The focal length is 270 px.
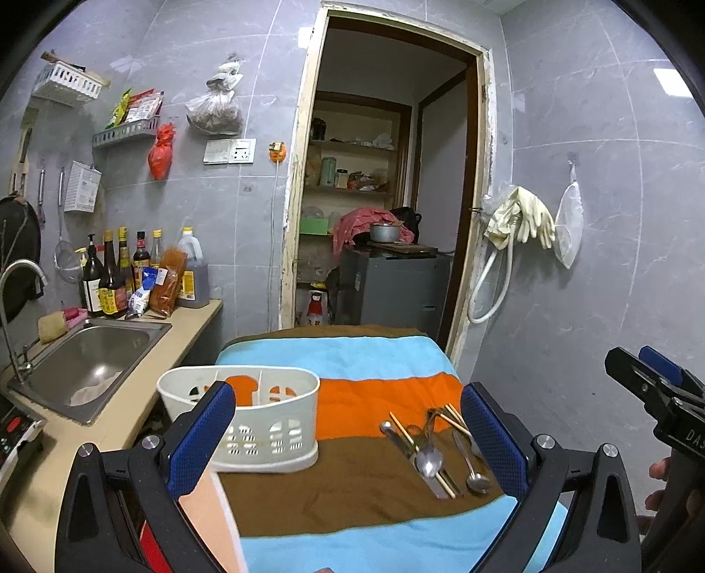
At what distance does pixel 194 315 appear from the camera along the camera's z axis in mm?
718

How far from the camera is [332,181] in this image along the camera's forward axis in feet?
6.493

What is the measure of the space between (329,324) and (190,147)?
59.25 inches

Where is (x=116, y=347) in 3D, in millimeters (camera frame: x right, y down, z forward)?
(-681, 117, 574)

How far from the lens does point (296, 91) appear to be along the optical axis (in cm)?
67.3

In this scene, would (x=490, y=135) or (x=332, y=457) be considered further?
(x=490, y=135)

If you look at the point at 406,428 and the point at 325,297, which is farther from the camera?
the point at 325,297

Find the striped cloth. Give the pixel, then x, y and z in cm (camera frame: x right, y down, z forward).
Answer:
(353, 485), at (0.6, 21.9, 28.2)

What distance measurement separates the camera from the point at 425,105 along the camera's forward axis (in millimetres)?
1588

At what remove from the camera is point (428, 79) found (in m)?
1.475

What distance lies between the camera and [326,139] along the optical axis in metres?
1.898

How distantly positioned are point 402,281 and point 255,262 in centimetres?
77.3

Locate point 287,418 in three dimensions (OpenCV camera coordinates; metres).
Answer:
(-0.065, 0.118, 0.267)

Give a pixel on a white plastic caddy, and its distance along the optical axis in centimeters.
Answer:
[256,423], 25.2 centimeters

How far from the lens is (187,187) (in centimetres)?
71.5

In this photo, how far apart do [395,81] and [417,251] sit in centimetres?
157.7

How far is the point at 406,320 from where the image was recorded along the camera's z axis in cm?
144.2

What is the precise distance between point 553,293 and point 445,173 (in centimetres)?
108.8

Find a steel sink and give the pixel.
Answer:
(88,357)
